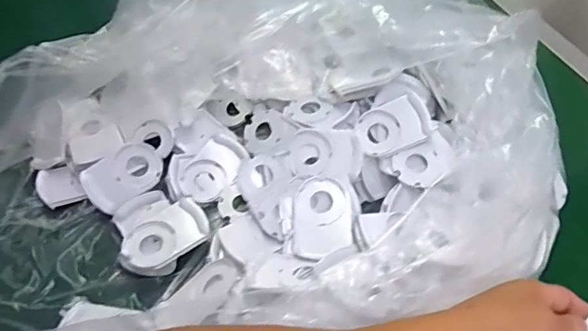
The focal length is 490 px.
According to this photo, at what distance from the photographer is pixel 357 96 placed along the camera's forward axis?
57.1 centimetres

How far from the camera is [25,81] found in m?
0.559

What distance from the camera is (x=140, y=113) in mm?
609

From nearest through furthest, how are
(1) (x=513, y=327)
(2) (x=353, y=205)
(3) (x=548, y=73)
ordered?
(1) (x=513, y=327)
(2) (x=353, y=205)
(3) (x=548, y=73)

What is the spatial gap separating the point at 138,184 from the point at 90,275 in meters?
0.111

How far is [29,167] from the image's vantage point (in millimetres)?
610

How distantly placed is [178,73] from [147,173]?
127 millimetres

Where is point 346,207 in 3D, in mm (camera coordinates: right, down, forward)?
(54, 43, 496)

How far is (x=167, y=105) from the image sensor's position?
61.4 cm

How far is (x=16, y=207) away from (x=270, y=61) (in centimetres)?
33.7

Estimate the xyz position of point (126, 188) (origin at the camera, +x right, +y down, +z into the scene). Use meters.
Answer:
(-0.190, 0.026, 0.570)

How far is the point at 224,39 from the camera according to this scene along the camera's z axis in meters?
0.590

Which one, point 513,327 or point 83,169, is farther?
point 83,169

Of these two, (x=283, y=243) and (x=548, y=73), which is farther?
(x=548, y=73)

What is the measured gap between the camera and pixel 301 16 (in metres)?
0.567

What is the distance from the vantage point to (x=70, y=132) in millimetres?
605

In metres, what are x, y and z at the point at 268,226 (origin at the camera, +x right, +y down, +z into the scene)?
(-0.026, 0.064, 0.514)

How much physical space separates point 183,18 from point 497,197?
38.5 cm

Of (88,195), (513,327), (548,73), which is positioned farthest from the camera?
(548,73)

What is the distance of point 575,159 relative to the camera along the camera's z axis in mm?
1731

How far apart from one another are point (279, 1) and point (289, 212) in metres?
0.250

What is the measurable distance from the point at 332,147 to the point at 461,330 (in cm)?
26.1

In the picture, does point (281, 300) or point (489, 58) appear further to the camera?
point (489, 58)
